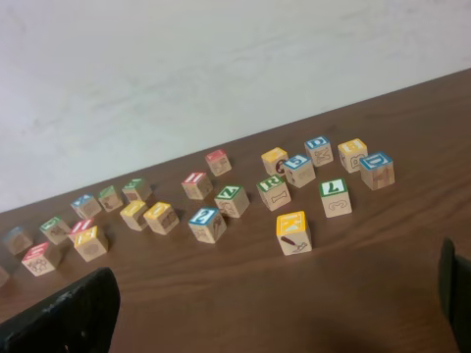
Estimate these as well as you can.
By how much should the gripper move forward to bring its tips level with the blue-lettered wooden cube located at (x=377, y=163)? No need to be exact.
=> 27 centimeters ahead.
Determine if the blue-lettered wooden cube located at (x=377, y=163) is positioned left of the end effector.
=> No.
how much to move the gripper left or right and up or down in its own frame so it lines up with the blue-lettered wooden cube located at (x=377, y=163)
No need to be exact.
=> It's 12 centimeters to the right and 7 centimeters down.
